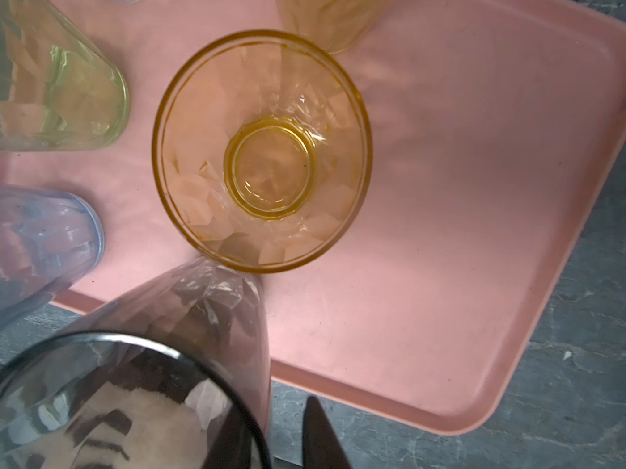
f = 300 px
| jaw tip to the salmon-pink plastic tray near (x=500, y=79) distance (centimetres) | 23 |
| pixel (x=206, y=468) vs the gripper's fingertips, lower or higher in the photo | lower |
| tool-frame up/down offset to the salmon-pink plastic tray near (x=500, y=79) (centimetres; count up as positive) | 9 |
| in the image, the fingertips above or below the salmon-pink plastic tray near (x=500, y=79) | below |
